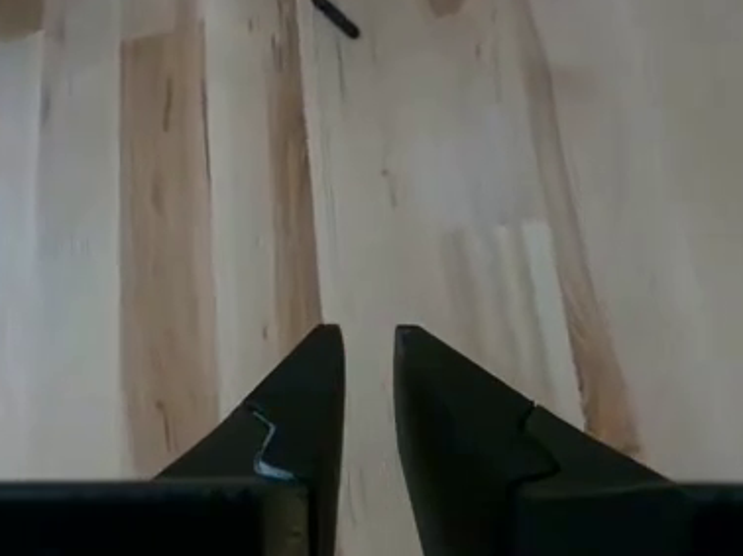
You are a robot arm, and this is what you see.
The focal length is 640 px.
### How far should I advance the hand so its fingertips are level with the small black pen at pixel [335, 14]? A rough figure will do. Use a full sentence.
The forward distance from the fingertips along the gripper's pointing direction to the small black pen at pixel [335, 14] is 19 centimeters.

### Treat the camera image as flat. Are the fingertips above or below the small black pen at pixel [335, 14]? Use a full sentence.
In the camera image, the fingertips are below the small black pen at pixel [335, 14].

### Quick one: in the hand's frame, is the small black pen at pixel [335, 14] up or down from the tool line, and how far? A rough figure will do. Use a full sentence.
In the gripper's own frame, the vertical correction needed to align with the small black pen at pixel [335, 14] is 6 centimeters up.

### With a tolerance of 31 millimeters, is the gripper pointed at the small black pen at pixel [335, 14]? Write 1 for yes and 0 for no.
0

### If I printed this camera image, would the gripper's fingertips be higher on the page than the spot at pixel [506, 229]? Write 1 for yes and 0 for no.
0.

